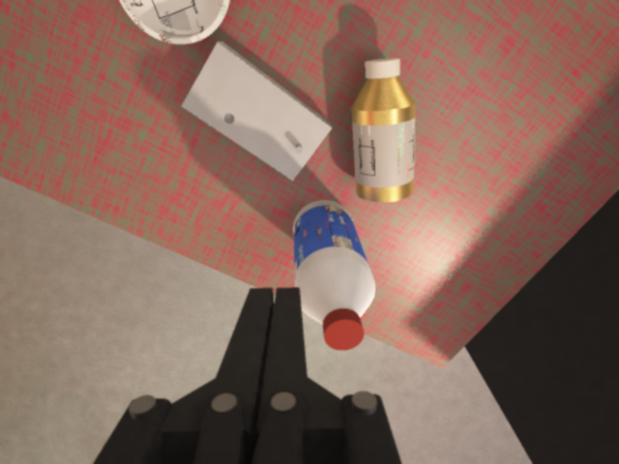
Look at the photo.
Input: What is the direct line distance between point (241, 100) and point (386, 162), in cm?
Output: 14.4
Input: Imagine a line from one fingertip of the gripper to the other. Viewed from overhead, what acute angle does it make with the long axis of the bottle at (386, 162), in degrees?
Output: 84
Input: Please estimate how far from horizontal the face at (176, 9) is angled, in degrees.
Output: 0
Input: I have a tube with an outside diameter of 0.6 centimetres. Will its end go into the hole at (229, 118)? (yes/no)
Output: Yes.
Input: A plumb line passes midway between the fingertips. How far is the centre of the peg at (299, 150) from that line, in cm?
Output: 2.0
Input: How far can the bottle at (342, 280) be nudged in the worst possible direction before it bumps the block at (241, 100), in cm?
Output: 4.1
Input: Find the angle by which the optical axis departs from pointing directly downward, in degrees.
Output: 27
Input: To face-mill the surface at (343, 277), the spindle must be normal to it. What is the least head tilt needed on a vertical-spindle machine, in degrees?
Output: 58
